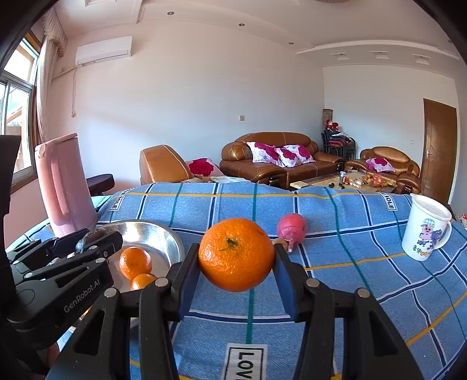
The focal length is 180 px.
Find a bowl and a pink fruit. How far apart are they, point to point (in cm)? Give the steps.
Bowl: at (172, 245), depth ≈ 24.2 cm
Pink fruit: at (292, 228), depth ≈ 25.9 cm
Gap in the image plane ≈ 17.8 cm
Depth gap = 25.9 − 24.2 = 1.7 cm
Total distance = √(gap in the image plane² + depth gap²) = √(17.8² + 1.7²) = 17.9 cm
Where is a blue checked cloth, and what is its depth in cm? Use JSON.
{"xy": [348, 276], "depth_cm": 19.7}
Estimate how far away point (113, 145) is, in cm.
184.2
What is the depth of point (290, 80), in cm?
295.0
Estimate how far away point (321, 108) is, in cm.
364.0
